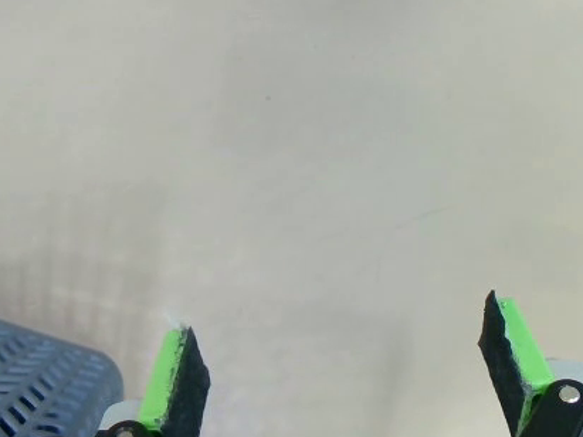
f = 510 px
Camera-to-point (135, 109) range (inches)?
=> From the viewpoint of this photo, point (135, 109) is 10 in away.
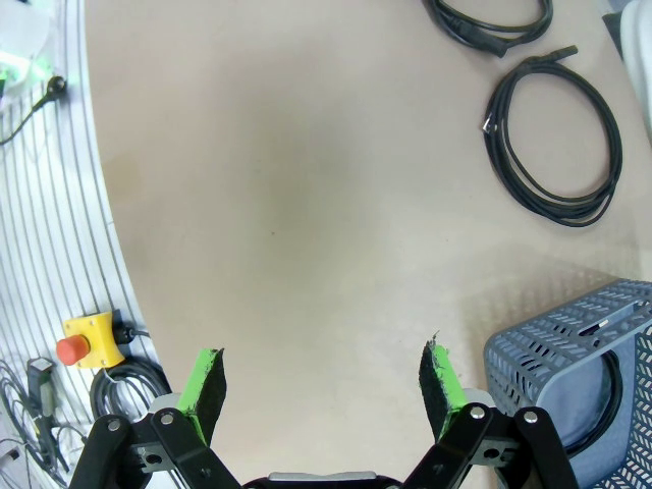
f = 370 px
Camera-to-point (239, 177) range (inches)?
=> From the viewpoint of this photo, point (239, 177) is 12 in away.
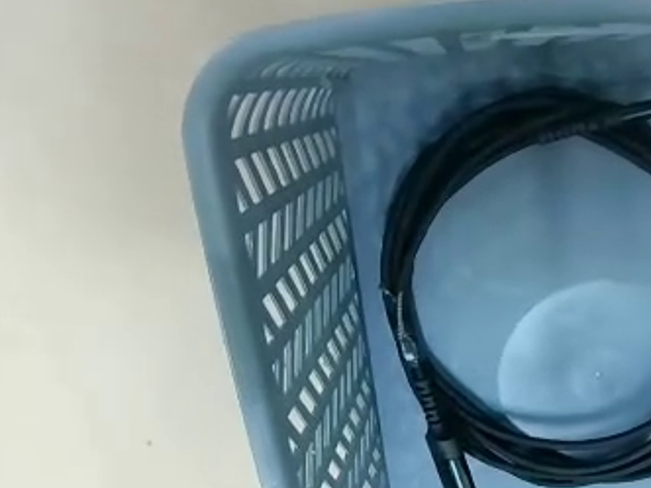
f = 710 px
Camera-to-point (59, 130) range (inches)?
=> From the viewpoint of this photo, point (59, 130) is 12 in away.
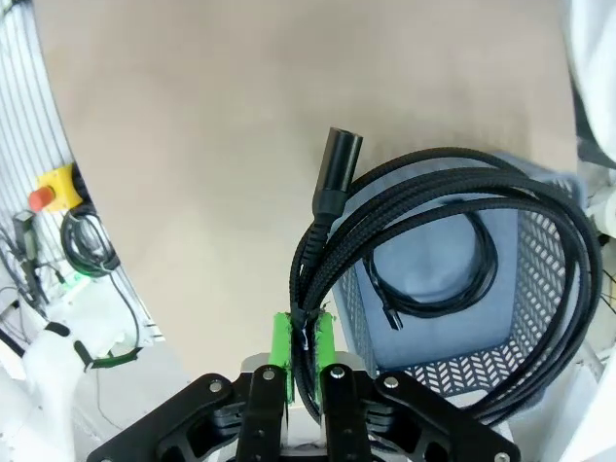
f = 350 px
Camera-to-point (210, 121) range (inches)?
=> From the viewpoint of this photo, point (210, 121) is 14 in away.
